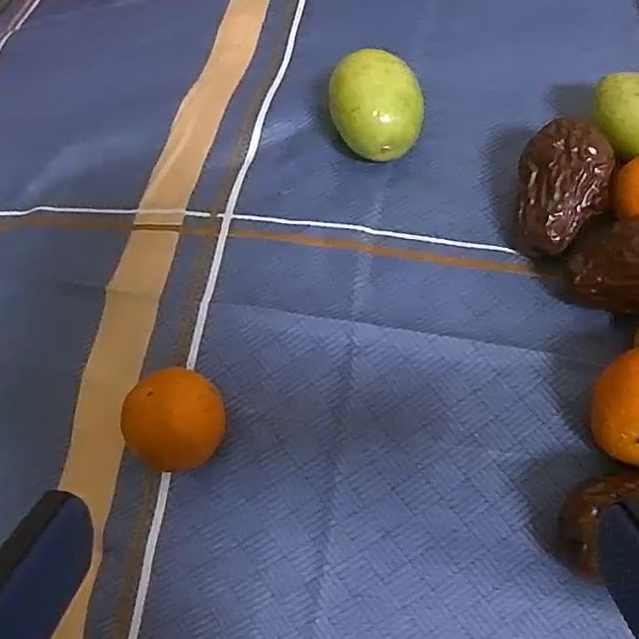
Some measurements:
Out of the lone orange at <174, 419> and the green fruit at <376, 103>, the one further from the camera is the green fruit.
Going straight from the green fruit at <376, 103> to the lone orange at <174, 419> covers 6 inches.
